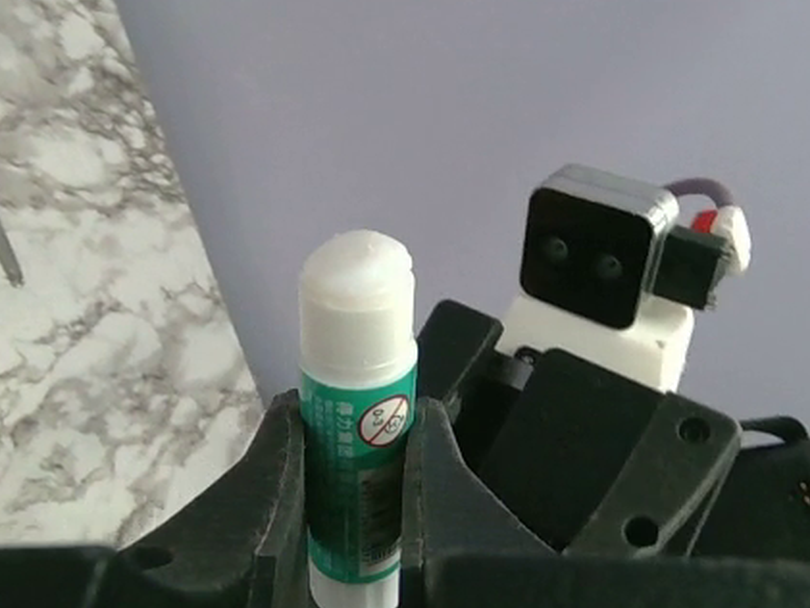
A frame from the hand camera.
Question: Before I do anything, I need to know how wide the white glue cap located at (358, 281) is.
Answer: 1.7 centimetres

Question: Distance of the white glue cap located at (358, 281) from the lens?
Answer: 10.9 centimetres

